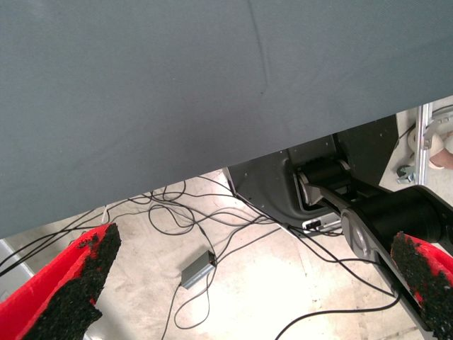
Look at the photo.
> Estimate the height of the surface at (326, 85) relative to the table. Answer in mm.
0 mm
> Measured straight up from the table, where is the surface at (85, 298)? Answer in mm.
222 mm
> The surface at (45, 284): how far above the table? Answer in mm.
224 mm
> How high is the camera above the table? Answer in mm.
281 mm
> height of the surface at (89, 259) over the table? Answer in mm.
216 mm
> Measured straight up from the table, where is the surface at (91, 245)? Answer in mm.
212 mm
